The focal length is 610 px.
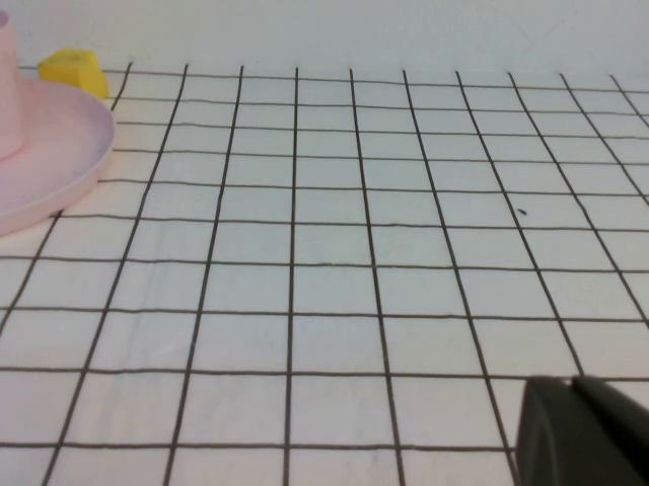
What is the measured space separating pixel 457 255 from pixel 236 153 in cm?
17.1

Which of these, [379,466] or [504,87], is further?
[504,87]

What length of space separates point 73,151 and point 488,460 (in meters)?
0.324

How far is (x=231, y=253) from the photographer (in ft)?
1.177

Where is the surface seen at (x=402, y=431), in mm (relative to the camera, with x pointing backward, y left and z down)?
(-281, -39, 83)

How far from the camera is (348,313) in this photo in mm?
331

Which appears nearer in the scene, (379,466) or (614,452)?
(614,452)

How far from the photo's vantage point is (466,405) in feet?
0.963

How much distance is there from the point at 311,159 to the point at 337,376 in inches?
7.25

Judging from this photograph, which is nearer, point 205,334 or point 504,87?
point 205,334

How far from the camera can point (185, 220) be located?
378 millimetres

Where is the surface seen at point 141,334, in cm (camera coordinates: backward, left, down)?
(-31.2, 8.9, 4.3)

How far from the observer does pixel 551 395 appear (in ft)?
0.336

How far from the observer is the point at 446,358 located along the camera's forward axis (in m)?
0.313

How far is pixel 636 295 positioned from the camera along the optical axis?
35.6 cm

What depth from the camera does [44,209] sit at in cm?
36.4

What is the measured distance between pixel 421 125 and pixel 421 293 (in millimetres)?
181

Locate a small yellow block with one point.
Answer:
[74, 72]
